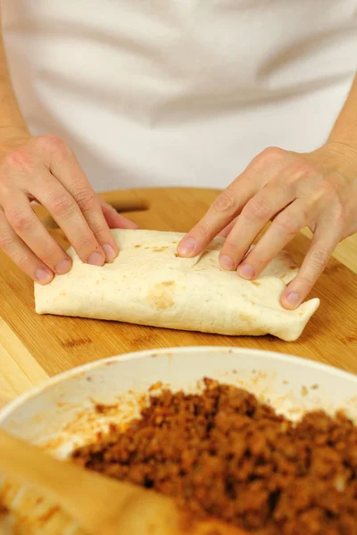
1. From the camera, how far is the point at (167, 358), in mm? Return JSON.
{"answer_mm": 543}
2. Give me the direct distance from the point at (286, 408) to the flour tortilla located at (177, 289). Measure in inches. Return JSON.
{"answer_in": 4.6}
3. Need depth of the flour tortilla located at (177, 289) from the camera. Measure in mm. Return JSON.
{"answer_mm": 609}
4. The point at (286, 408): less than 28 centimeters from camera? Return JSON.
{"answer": false}
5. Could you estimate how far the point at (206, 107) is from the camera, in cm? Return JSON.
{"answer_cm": 76.3}
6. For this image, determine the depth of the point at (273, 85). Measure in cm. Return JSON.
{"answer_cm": 75.5}
